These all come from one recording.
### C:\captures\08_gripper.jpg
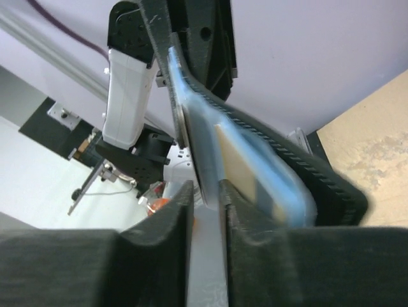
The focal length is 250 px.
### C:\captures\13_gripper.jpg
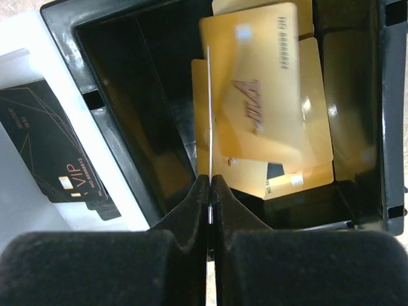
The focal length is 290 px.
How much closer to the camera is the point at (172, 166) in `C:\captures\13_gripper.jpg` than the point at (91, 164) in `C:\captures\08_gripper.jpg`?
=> 2855 millimetres
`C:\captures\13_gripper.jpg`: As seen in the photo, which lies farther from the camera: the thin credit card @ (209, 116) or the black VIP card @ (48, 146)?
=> the black VIP card
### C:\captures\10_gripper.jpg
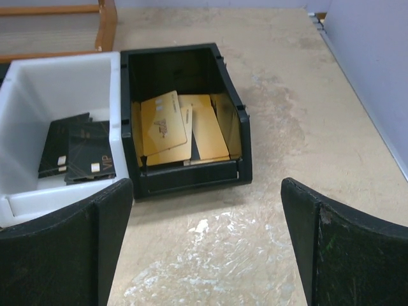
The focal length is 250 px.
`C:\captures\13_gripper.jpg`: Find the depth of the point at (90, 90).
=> 109 millimetres
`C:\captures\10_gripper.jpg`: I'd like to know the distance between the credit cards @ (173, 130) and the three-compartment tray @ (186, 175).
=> 82 millimetres
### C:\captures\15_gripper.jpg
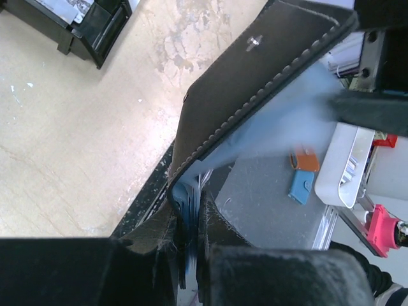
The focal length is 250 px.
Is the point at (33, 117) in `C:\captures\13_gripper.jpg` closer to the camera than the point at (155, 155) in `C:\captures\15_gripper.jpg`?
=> yes
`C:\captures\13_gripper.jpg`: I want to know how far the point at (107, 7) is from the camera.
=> 95 millimetres
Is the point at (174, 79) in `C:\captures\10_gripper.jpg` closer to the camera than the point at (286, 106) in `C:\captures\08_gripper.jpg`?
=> yes
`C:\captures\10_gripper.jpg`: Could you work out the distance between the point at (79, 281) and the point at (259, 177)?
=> 232 millimetres
